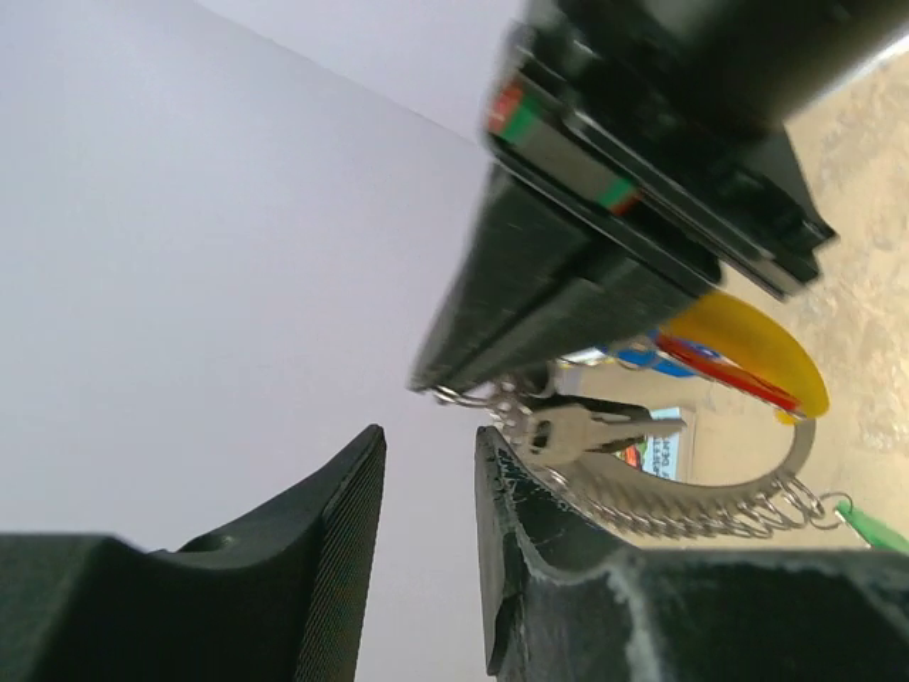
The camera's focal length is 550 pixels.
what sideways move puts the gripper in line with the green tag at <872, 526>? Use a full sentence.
Measured sideways from the fingers, the position of the green tag at <872, 526> is 32.1 cm right.
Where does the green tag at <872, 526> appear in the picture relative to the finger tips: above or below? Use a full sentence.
The green tag at <872, 526> appears below the finger tips in the picture.
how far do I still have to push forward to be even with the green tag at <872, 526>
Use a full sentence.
Along the gripper's pointing direction, the green tag at <872, 526> lies ahead of the fingertips by 9.4 cm.
